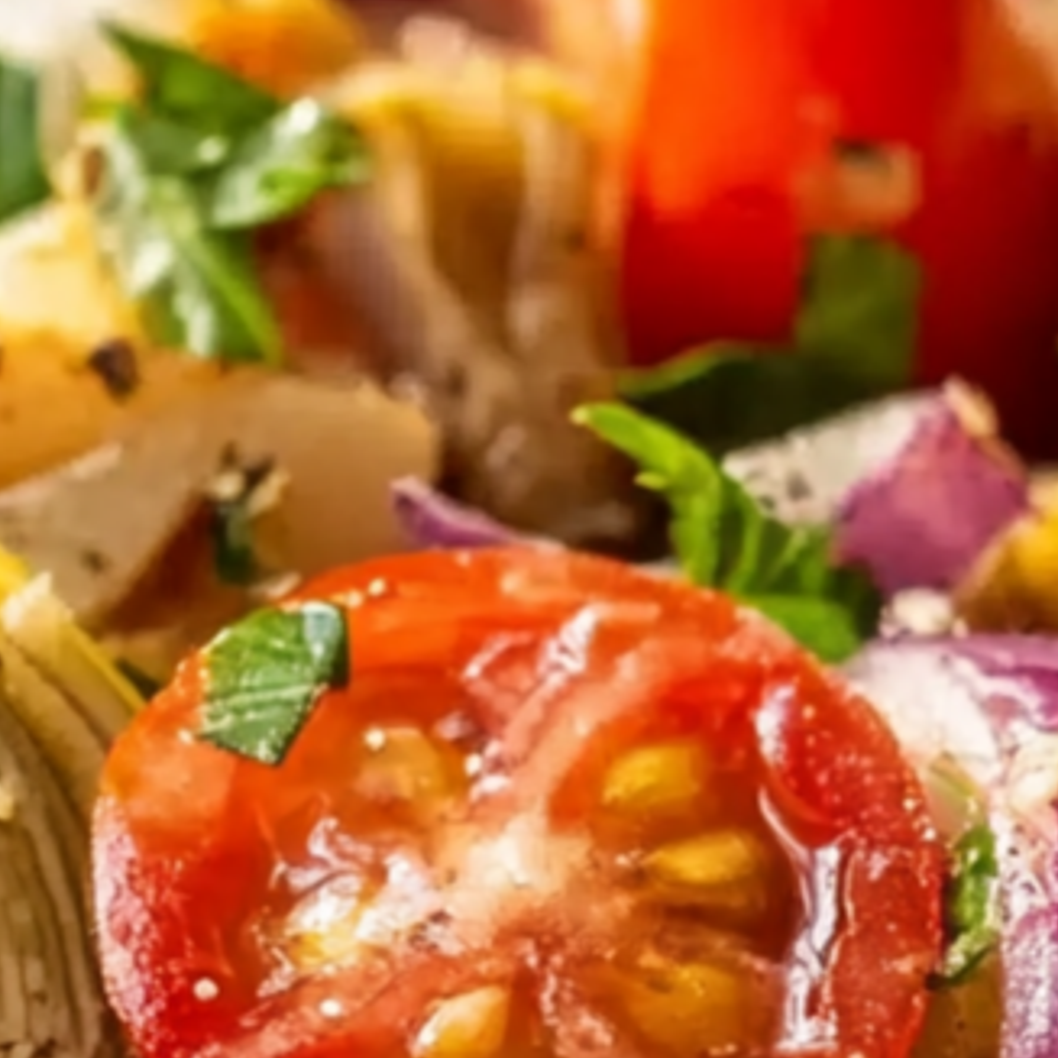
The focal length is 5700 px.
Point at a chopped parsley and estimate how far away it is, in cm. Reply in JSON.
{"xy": [745, 541], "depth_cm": 20.6}
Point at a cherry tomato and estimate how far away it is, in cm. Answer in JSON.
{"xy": [529, 933], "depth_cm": 18.6}
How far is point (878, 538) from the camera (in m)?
0.212
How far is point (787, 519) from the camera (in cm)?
21.2
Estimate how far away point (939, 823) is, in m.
0.192
